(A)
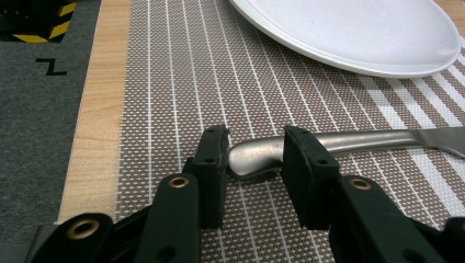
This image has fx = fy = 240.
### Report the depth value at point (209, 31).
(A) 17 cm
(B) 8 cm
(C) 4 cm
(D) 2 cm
A

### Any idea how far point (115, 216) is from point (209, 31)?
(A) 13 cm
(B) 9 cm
A

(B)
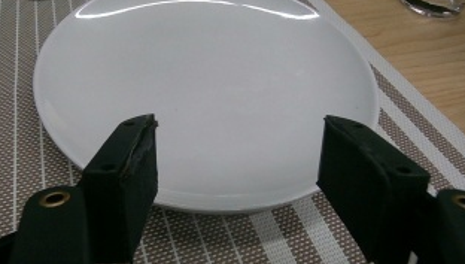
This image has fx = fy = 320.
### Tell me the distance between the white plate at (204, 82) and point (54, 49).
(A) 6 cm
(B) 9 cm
B

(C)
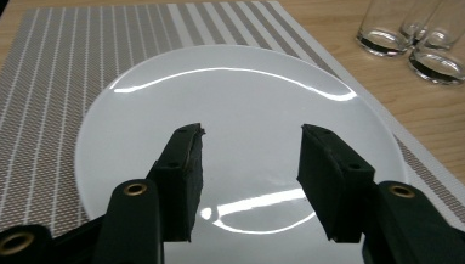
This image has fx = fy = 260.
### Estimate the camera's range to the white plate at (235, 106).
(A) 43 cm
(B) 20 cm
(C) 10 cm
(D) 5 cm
B

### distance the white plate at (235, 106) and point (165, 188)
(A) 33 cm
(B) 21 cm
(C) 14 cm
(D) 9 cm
C

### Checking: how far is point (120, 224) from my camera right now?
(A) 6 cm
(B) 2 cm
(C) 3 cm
A

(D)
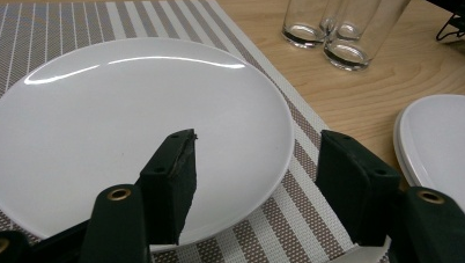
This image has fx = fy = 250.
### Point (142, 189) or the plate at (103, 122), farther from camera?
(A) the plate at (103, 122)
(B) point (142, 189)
A

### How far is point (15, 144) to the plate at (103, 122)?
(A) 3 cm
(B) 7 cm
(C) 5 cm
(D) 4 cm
C

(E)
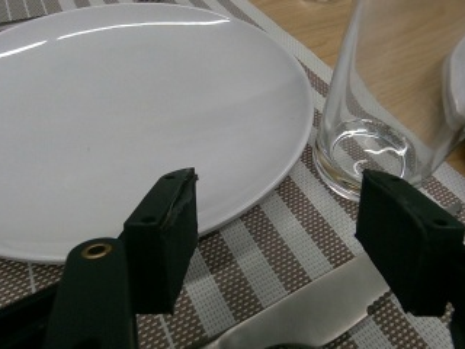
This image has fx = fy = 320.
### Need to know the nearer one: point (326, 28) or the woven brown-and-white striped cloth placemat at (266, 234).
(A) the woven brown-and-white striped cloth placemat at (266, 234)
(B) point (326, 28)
A

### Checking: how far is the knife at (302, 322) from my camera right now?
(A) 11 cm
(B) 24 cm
A

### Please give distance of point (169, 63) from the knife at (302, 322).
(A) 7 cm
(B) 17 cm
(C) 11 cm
B

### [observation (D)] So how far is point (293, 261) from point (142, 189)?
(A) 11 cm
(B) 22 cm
A

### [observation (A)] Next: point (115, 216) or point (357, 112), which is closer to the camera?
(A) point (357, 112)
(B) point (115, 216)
B

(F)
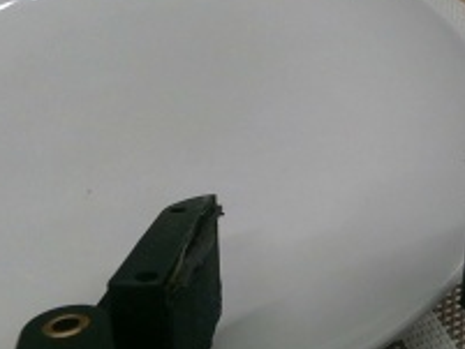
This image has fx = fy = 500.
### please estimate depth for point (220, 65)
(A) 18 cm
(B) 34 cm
A

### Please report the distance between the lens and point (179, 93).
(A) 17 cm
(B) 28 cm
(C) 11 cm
A

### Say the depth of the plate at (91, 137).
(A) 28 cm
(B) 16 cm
B

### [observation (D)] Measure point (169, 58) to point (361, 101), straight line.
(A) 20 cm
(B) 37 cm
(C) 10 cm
A

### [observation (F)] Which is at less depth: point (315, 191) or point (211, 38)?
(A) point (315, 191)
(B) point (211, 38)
A

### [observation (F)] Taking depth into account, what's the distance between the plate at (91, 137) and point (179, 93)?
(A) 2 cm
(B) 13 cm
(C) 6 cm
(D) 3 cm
D

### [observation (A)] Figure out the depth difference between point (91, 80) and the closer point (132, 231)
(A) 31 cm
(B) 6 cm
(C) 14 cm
B

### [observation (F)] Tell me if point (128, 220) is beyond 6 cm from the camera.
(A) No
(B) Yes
B

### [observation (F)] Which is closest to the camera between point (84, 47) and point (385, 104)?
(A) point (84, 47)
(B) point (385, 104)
B

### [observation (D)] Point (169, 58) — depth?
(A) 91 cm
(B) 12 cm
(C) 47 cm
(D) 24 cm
D

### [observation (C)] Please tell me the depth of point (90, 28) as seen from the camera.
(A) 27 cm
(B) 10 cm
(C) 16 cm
A

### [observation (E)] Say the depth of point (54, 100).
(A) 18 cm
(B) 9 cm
A

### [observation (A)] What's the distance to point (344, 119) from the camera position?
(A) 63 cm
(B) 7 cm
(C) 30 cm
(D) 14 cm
D

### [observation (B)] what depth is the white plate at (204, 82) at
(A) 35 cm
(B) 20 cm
B

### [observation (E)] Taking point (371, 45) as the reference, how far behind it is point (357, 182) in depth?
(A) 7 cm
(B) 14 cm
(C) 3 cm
C

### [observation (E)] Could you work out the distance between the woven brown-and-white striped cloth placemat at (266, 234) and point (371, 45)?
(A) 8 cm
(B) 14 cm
A

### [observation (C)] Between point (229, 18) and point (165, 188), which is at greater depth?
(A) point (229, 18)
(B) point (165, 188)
A

